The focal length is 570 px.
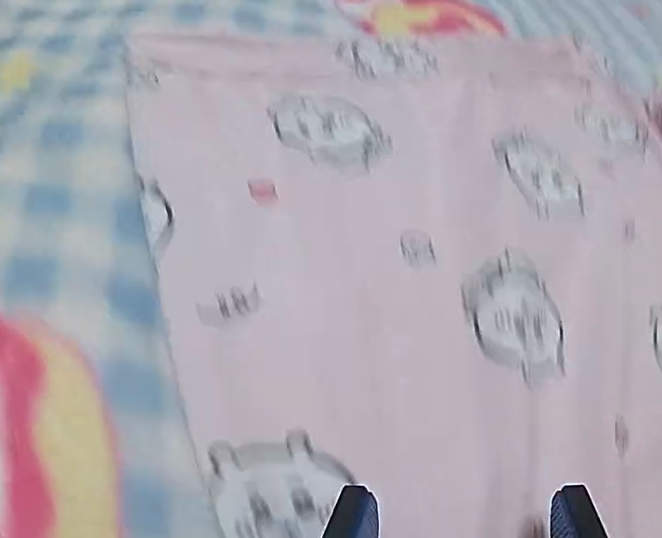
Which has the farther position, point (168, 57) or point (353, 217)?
point (168, 57)

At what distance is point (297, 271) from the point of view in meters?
0.161

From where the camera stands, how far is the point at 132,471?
0.115 m

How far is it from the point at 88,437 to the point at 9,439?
0.020 metres

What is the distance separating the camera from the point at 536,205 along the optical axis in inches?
7.95

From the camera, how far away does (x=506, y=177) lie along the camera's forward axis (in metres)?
0.208

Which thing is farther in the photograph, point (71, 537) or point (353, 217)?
point (353, 217)

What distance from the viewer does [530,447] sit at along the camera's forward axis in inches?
5.51

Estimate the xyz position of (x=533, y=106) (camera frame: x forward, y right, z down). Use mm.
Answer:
(250, 91, -79)

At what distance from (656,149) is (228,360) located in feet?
0.820

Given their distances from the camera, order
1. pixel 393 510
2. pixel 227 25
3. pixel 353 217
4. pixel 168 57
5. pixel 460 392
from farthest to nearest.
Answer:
pixel 227 25 > pixel 168 57 > pixel 353 217 > pixel 460 392 > pixel 393 510

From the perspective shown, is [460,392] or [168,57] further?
[168,57]

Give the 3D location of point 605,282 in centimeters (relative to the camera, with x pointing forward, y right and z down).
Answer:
(18.7, 9.7, 0.3)

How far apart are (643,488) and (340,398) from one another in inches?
3.62

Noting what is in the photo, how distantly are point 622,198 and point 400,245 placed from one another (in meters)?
0.115

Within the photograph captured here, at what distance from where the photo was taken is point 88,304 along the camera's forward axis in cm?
13.8

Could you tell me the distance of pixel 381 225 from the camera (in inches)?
7.08

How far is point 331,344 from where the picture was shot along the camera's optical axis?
149mm

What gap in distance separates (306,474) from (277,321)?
41mm

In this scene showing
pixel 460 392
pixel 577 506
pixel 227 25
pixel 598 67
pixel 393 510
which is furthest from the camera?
pixel 598 67

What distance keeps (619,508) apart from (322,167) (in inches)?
5.53

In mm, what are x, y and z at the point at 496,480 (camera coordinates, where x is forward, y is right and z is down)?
(132, 41, 53)

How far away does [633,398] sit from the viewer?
157 mm
